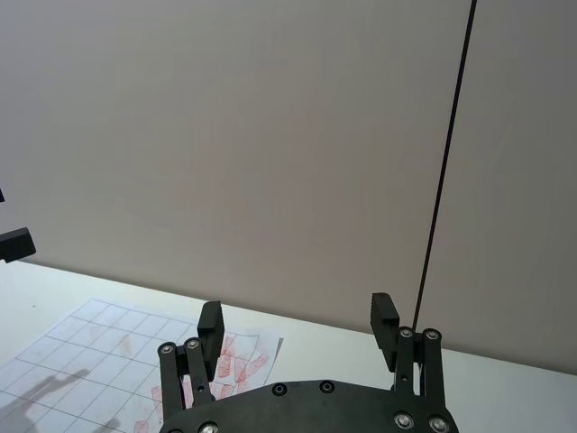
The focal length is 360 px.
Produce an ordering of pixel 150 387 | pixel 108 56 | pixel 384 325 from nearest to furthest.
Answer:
1. pixel 384 325
2. pixel 150 387
3. pixel 108 56

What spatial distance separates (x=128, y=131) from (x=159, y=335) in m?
0.266

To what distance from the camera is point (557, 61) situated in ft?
0.968

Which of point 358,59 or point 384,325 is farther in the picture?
point 358,59

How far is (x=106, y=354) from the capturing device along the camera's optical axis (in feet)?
1.398

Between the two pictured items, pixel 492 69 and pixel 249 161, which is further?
pixel 249 161

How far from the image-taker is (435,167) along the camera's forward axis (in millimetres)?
359

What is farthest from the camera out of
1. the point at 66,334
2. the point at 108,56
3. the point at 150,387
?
the point at 66,334

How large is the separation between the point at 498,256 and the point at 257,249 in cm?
28.0

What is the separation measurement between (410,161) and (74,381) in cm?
43.9

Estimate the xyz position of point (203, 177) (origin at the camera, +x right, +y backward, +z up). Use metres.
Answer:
(-0.105, -0.449, 0.050)

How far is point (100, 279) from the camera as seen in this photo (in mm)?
558

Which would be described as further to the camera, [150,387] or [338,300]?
[338,300]

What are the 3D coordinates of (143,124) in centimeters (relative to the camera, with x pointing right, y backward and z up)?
(-17.9, -44.4, 11.5)

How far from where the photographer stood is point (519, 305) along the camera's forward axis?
1.284 ft

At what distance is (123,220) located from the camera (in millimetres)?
521

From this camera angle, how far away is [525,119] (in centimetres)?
31.9

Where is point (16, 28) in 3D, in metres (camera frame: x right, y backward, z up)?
(-0.337, -0.441, 0.235)

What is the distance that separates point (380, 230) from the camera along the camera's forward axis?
1.333ft

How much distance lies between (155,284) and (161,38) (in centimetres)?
34.9

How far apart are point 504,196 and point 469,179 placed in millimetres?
37

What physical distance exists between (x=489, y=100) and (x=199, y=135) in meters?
0.308

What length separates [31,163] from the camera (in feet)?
1.747
